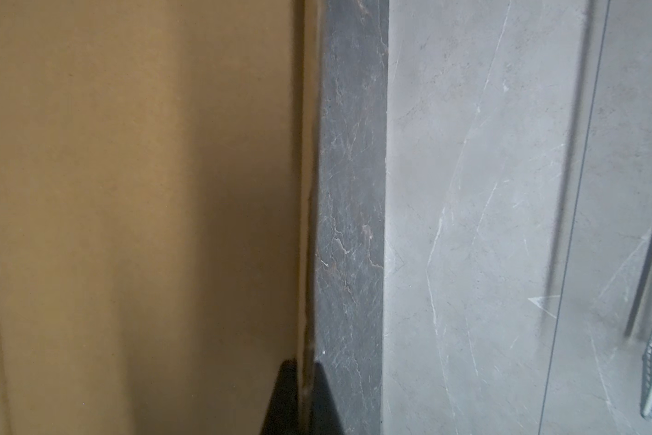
Left or right: which way must the jaws travel to line up with the cardboard located at (129, 31)?
left
Find how much the cardboard located at (129, 31) is above or below the end effector axis, per the wrist camera. Use centimeters. Round it. Positive means up.
+9
How far is the cardboard located at (129, 31) in front of your fingers, counting only the gripper's forward direction (centimeters)? Round it.
5
